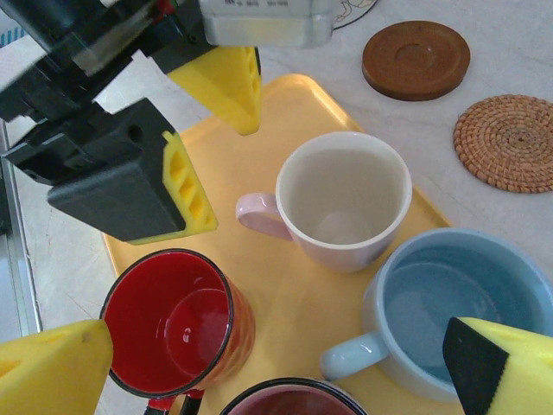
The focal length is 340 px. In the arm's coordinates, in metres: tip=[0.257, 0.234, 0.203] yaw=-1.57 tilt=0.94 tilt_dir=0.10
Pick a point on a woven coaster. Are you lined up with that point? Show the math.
Woven coaster: pixel (510, 142)
Where the gripper would land, going straight down: (310, 365)
Error right in the image ≈ 0.192 m
Error up in the image ≈ 0.182 m
Image right, in the arm's axes = (cos(yaw), sin(yaw)) = (cos(-1.57), sin(-1.57)) = (0.001, -1.000)
Image up, in the arm's axes = (-sin(yaw), cos(yaw)) = (1.000, 0.001)
Move = error right · image right + error up · image up = 0.192 · (0.001, -1.000) + 0.182 · (1.000, 0.001) = (0.182, -0.192) m
Target = tip + move = (0.257, 0.234) + (0.182, -0.192) = (0.439, 0.042) m
Length of the move = √(0.182² + (-0.192)²) = 0.265 m
Lined up (within 0.02 m)? 0.265 ≥ 0.02, so no
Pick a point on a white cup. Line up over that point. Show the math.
White cup: pixel (344, 199)
Where the gripper would land, going straight down: (310, 365)
Error right in the image ≈ 0.036 m
Error up in the image ≈ 0.124 m
Image right, in the arm's axes = (cos(yaw), sin(yaw)) = (cos(-1.57), sin(-1.57)) = (0.001, -1.000)
Image up, in the arm's axes = (-sin(yaw), cos(yaw)) = (1.000, 0.001)
Move = error right · image right + error up · image up = 0.036 · (0.001, -1.000) + 0.124 · (1.000, 0.001) = (0.124, -0.036) m
Target = tip + move = (0.257, 0.234) + (0.124, -0.036) = (0.381, 0.198) m
Length of the move = √(0.124² + (-0.036)²) = 0.129 m
Lined up already (within 0.02 m)? 0.129 ≥ 0.02, so no
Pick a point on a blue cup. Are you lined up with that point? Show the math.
Blue cup: pixel (458, 303)
Where the gripper would land, going straight down: (310, 365)
Error right in the image ≈ 0.114 m
Error up in the image ≈ 0.040 m
Image right, in the arm's axes = (cos(yaw), sin(yaw)) = (cos(-1.57), sin(-1.57)) = (0.001, -1.000)
Image up, in the arm's axes = (-sin(yaw), cos(yaw)) = (1.000, 0.001)
Move = error right · image right + error up · image up = 0.114 · (0.001, -1.000) + 0.040 · (1.000, 0.001) = (0.040, -0.114) m
Target = tip + move = (0.257, 0.234) + (0.040, -0.114) = (0.297, 0.120) m
Length of the move = √(0.040² + (-0.114)²) = 0.121 m
Lined up (within 0.02 m)? 0.121 ≥ 0.02, so no
